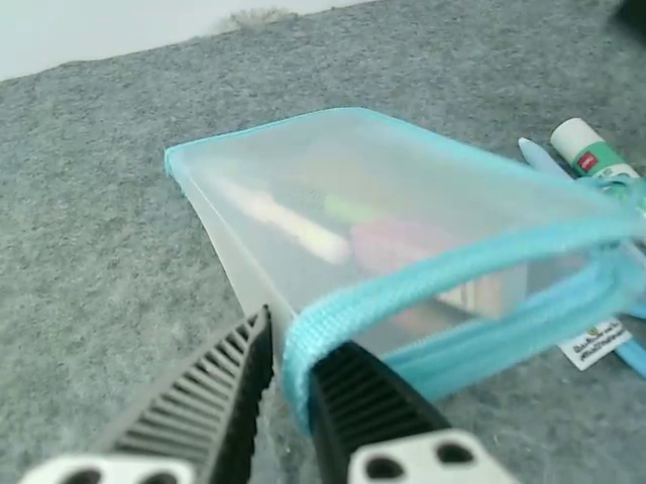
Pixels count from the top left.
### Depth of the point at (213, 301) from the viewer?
21.8 centimetres

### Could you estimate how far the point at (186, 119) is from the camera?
31.0 centimetres

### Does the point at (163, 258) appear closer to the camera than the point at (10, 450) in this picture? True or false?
False

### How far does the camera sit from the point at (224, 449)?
7.7 centimetres

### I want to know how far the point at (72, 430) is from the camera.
18.7 centimetres

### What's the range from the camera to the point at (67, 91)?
33.8 centimetres

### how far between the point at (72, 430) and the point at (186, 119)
20.3 centimetres

